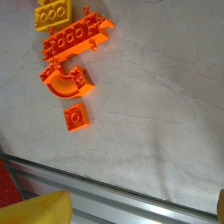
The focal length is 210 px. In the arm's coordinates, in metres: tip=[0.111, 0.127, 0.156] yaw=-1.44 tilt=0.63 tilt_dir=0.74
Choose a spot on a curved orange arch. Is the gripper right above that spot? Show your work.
Curved orange arch: at (64, 83)
Where the gripper would land: (195, 159)
Gap right in the picture ≈ -0.177 m
Gap up in the picture ≈ 0.101 m
Picture right, in the arm's axes = (cos(yaw), sin(yaw)) = (cos(-1.44), sin(-1.44)) = (0.130, -0.991)
Picture up, in the arm's axes = (-sin(yaw), cos(yaw)) = (0.991, 0.130)
Move = gap right × picture right + gap up × picture up = -0.177 × (0.130, -0.991) + 0.101 × (0.991, 0.130) = (0.077, 0.189) m
New position = tip + move = (0.111, 0.127) + (0.077, 0.189) = (0.188, 0.316) m
Distance to move = √(0.077² + 0.189²) = 0.204 m
Lined up (within 0.02 m)? 0.204 ≥ 0.02, so no
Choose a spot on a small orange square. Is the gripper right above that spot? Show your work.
Small orange square: at (77, 116)
Where the gripper would land: (195, 159)
Gap right in the picture ≈ -0.157 m
Gap up in the picture ≈ 0.054 m
Picture right, in the arm's axes = (cos(yaw), sin(yaw)) = (cos(-1.44), sin(-1.44)) = (0.130, -0.991)
Picture up, in the arm's axes = (-sin(yaw), cos(yaw)) = (0.991, 0.130)
Move = gap right × picture right + gap up × picture up = -0.157 × (0.130, -0.991) + 0.054 × (0.991, 0.130) = (0.033, 0.163) m
New position = tip + move = (0.111, 0.127) + (0.033, 0.163) = (0.144, 0.290) m
Distance to move = √(0.033² + 0.163²) = 0.166 m
Lined up (within 0.02 m)? 0.166 ≥ 0.02, so no
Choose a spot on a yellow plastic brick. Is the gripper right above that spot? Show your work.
Yellow plastic brick: at (53, 14)
Where the gripper would land: (195, 159)
Gap right in the picture ≈ -0.190 m
Gap up in the picture ≈ 0.202 m
Picture right, in the arm's axes = (cos(yaw), sin(yaw)) = (cos(-1.44), sin(-1.44)) = (0.130, -0.991)
Picture up, in the arm's axes = (-sin(yaw), cos(yaw)) = (0.991, 0.130)
Move = gap right × picture right + gap up × picture up = -0.190 × (0.130, -0.991) + 0.202 × (0.991, 0.130) = (0.175, 0.215) m
New position = tip + move = (0.111, 0.127) + (0.175, 0.215) = (0.286, 0.342) m
Distance to move = √(0.175² + 0.215²) = 0.277 m
Lined up (within 0.02 m)? 0.277 ≥ 0.02, so no
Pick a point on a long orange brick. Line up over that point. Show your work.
Long orange brick: at (75, 36)
Where the gripper would land: (195, 159)
Gap right in the picture ≈ -0.149 m
Gap up in the picture ≈ 0.160 m
Picture right, in the arm's axes = (cos(yaw), sin(yaw)) = (cos(-1.44), sin(-1.44)) = (0.130, -0.991)
Picture up, in the arm's axes = (-sin(yaw), cos(yaw)) = (0.991, 0.130)
Move = gap right × picture right + gap up × picture up = -0.149 × (0.130, -0.991) + 0.160 × (0.991, 0.130) = (0.139, 0.168) m
New position = tip + move = (0.111, 0.127) + (0.139, 0.168) = (0.250, 0.295) m
Distance to move = √(0.139² + 0.168²) = 0.218 m
Lined up before the move (within 0.02 m)? 0.218 ≥ 0.02, so no
